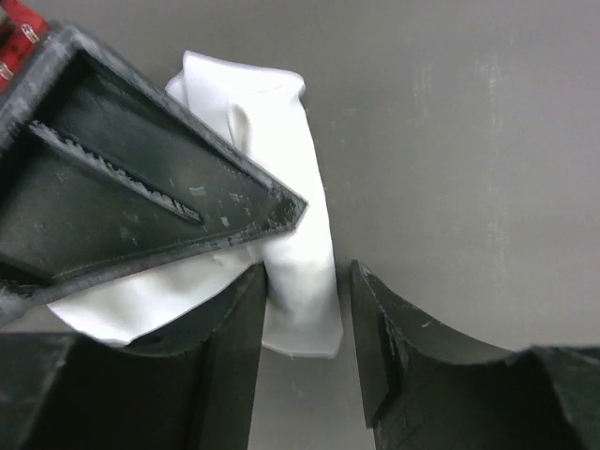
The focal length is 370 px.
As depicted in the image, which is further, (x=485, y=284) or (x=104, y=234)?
(x=485, y=284)

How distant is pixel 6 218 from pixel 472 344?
0.109 m

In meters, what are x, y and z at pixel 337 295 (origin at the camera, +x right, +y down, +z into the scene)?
(0.014, 0.030, 0.155)

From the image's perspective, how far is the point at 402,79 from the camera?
0.469 ft

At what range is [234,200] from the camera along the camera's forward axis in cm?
11.4

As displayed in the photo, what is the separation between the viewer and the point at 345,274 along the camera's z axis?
0.154 meters

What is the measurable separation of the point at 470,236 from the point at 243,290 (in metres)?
0.089

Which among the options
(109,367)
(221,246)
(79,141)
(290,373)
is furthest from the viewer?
(290,373)

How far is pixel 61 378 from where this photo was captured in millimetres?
33

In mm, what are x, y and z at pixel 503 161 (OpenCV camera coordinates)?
(75, -24, 136)

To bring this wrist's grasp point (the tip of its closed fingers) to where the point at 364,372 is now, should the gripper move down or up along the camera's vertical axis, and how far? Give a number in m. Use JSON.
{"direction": "down", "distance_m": 0.024}

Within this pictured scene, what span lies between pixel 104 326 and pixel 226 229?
8.3 centimetres

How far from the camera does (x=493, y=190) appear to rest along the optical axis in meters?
0.138

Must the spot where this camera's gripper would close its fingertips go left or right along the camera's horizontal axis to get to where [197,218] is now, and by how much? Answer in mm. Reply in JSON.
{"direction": "left", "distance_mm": 33}

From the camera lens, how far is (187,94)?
0.142 m

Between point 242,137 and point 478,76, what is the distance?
0.300 ft

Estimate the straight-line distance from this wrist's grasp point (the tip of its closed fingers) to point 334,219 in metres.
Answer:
0.025

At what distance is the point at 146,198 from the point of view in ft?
0.331

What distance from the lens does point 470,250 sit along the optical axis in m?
0.142

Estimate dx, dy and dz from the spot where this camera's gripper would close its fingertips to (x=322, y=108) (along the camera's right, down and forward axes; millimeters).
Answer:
(7, -68, 2)

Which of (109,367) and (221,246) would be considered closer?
(109,367)

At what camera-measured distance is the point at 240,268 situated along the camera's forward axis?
0.157 meters

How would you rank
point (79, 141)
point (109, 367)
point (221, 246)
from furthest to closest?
point (221, 246) → point (79, 141) → point (109, 367)

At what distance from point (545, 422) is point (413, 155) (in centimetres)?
12.4

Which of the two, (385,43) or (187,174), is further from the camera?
(385,43)

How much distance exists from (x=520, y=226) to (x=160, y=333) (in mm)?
128

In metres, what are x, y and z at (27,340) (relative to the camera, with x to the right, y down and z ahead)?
(-0.027, 0.011, 0.035)
